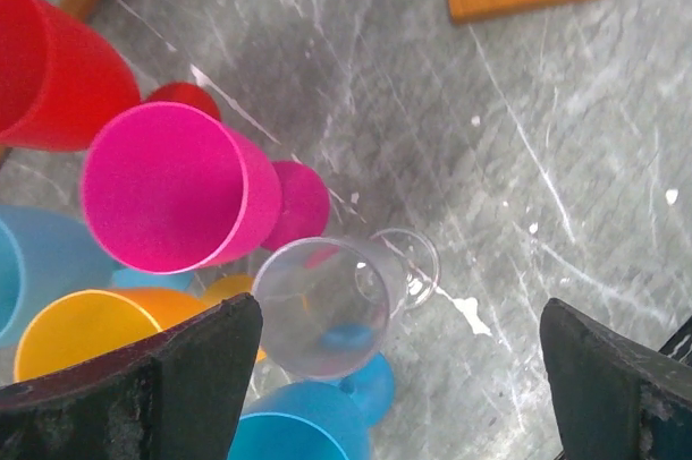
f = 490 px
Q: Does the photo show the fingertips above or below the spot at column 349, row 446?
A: above
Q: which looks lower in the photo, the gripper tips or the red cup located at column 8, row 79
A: the gripper tips
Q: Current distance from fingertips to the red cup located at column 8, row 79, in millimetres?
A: 289 millimetres
